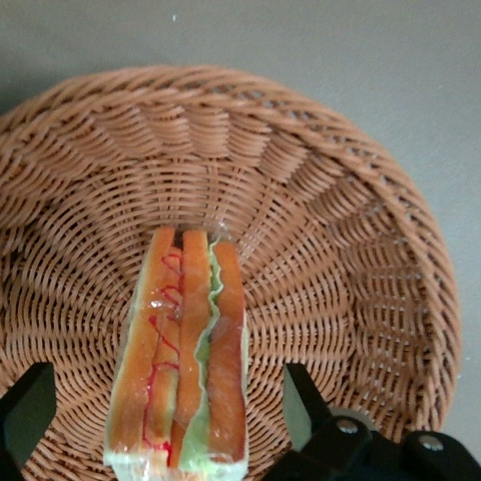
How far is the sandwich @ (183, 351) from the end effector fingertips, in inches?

The distance from the fingertips to the sandwich @ (183, 351) is 0.7 in.

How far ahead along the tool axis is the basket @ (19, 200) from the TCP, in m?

To be level with the basket @ (19, 200), the gripper must still advance 0.059 m.

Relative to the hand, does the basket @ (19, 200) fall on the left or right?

With the gripper as reference, the basket @ (19, 200) sits to the left.

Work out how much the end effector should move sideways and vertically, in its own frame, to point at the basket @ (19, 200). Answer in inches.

To center the basket @ (19, 200) on the tool axis, the gripper moves 3.4 in left and 2.7 in up.

